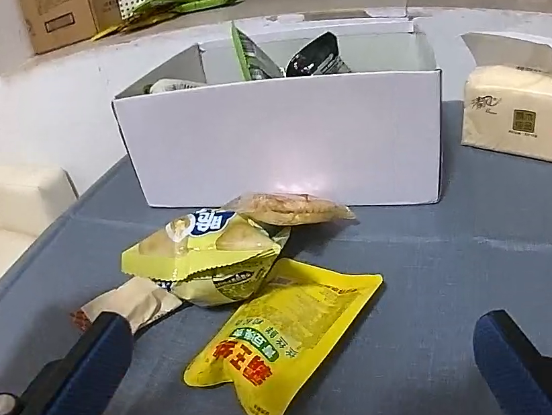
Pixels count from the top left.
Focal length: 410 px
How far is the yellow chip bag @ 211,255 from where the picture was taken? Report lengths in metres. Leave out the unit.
0.239
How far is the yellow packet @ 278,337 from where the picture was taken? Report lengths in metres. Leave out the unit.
0.230
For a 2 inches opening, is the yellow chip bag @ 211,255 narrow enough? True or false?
False
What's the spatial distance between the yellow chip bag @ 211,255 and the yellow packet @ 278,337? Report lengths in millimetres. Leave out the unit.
62
